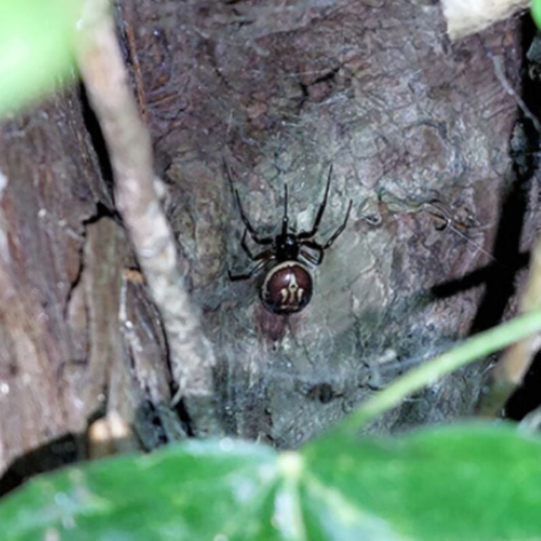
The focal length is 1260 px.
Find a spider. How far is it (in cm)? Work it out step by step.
Position in the image: (285, 256)
Opposite edges: (280, 314), (286, 184)
Size in pixels = sqrt((286 - 280)**2 + (314 - 184)**2) = 130 px
True size ~ 1.9 cm
Depth = focal length * true size / size in pixels = 1260 * 1.9 / 130 = 18.4 cm
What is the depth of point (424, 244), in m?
0.175
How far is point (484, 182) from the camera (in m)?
0.175
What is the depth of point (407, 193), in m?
0.174
